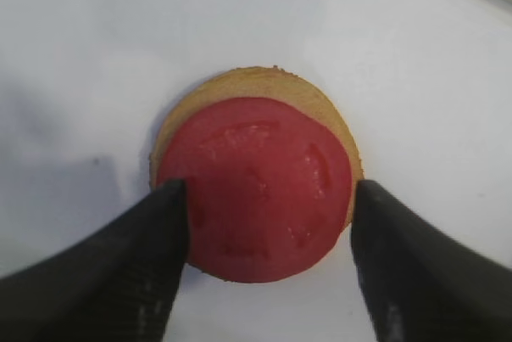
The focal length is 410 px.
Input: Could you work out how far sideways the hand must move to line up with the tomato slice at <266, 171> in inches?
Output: left by 0.1
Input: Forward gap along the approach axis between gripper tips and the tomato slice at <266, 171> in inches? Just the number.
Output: 2.0
